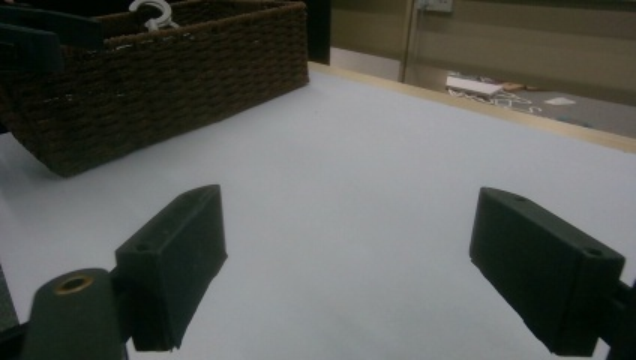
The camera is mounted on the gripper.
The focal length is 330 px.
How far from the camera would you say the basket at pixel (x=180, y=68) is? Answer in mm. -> 385
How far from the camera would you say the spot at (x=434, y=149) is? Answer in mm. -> 368
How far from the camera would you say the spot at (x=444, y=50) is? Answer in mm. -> 1659
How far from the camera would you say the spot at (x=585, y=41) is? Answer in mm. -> 1287
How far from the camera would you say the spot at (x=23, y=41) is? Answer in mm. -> 194
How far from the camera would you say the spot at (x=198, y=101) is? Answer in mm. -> 415
